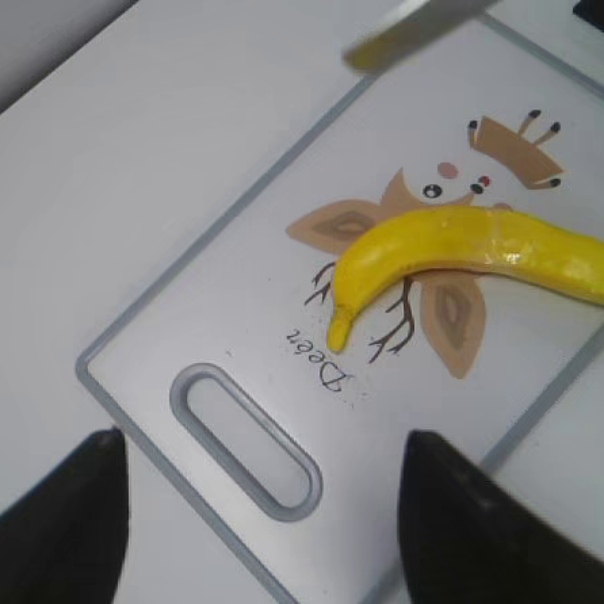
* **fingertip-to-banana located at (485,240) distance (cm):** 29.2
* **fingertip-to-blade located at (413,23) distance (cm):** 41.9
